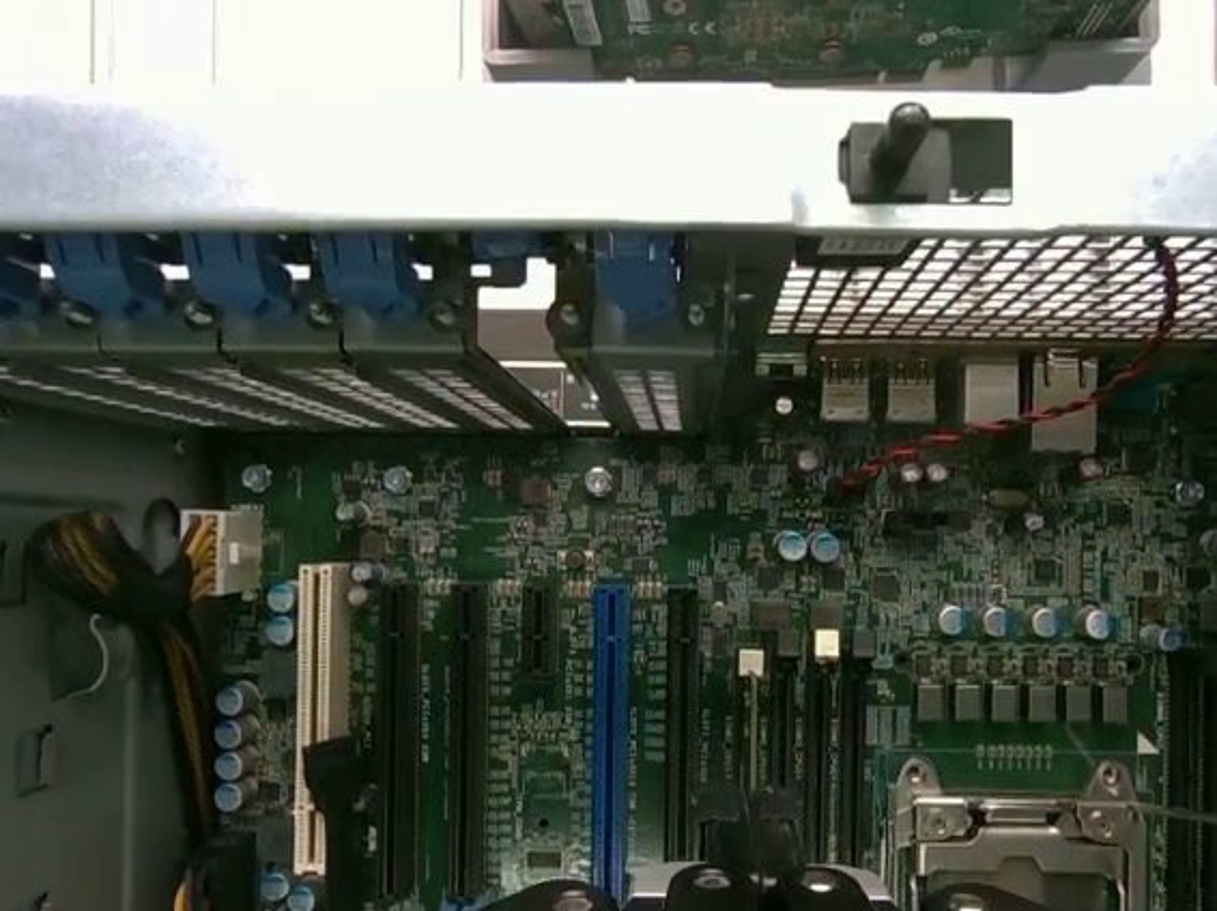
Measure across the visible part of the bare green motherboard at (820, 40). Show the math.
Actual size ≈ 13.9 cm
Edges: (575, 40), (1095, 40)
Size in the image = 1095 − 575 = 520 px
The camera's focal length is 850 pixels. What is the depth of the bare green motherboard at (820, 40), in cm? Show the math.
Depth = focal length × actual size / size in the image = 850 × 13.9 / 520 = 22.7 cm
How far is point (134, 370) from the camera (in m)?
0.152
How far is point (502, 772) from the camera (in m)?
0.246
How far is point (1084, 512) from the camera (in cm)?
24.5
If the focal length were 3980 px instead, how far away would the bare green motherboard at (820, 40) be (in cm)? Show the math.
Depth = focal length × actual size / size in the image = 3980 × 13.9 / 520 = 106.4 cm
